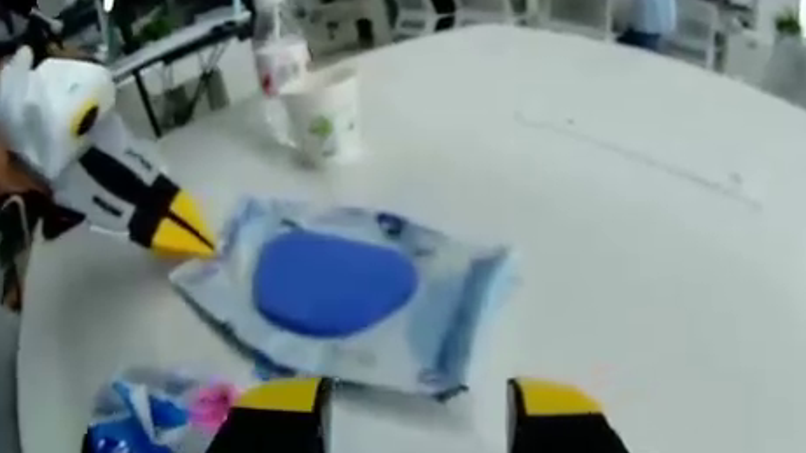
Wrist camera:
Prompt: How wide is the paper cup at (x=322, y=100), so I know how far to open the claw? Reply in plain English.
Response: About 0.060 metres, judging by the image.

Prompt: How far away from the viewer does the paper cup at (x=322, y=100) sit? Reply in plain English.
Response: Somewhere near 0.300 metres.

